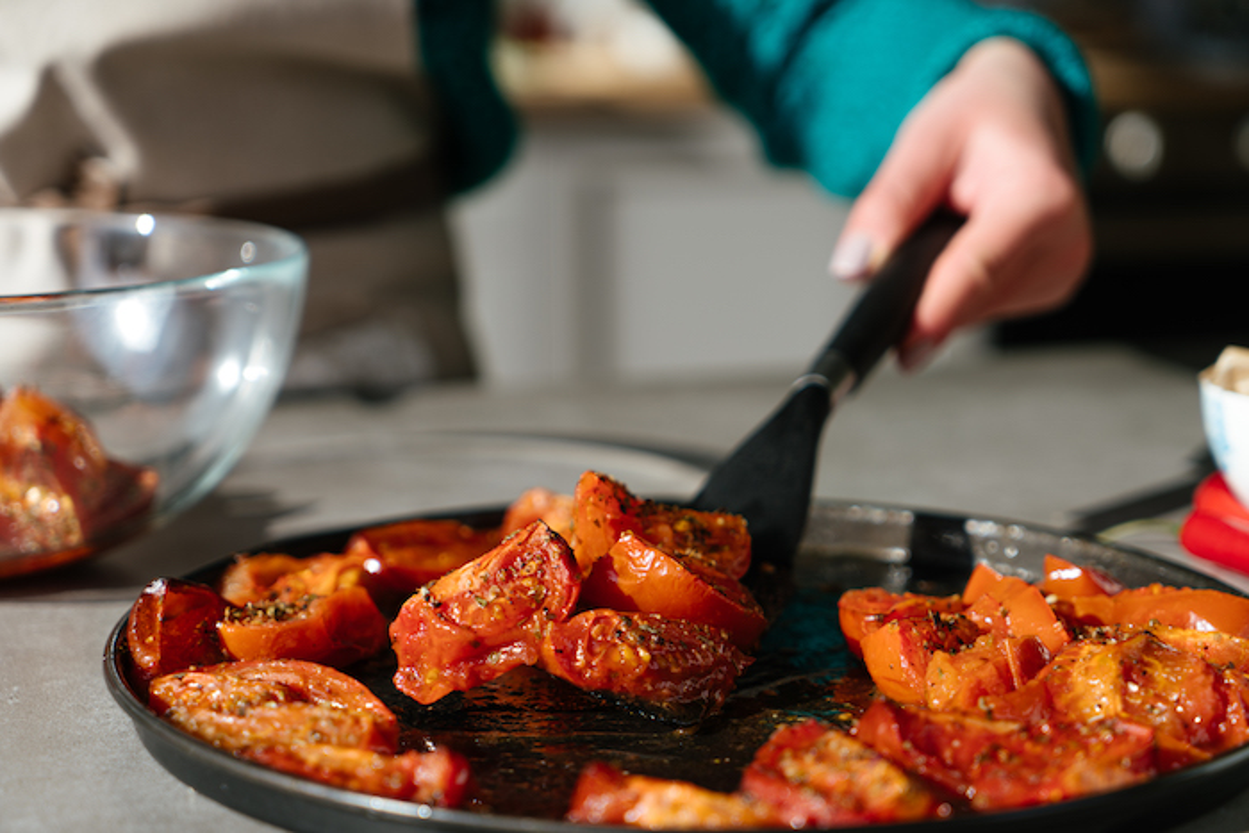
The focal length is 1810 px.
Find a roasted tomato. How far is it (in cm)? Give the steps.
Position in the image: (1009, 753)
Opposite edges: (859, 739), (1155, 771)
Apparent size = √((1155 - 859)² + (771 - 739)²) = 298 px
True size ≈ 7.5 cm
Depth = focal length × true size / apparent size = 1810 × 7.5 / 298 = 45.6 cm
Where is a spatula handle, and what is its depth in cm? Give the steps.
Position in the image: (884, 305)
Opposite edges: (830, 384), (948, 214)
Apparent size = √((948 - 830)² + (384 - 214)²) = 207 px
True size ≈ 7.6 cm
Depth = focal length × true size / apparent size = 1810 × 7.6 / 207 = 66.5 cm
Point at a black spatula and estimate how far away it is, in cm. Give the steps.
Position in the image: (812, 400)
Opposite edges: (755, 557), (944, 214)
Apparent size = √((944 - 755)² + (557 - 214)²) = 392 px
True size ≈ 13.0 cm
Depth = focal length × true size / apparent size = 1810 × 13.0 / 392 = 60.0 cm
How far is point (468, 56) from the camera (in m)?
0.93
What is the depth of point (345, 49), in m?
0.89
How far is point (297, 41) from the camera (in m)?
0.87
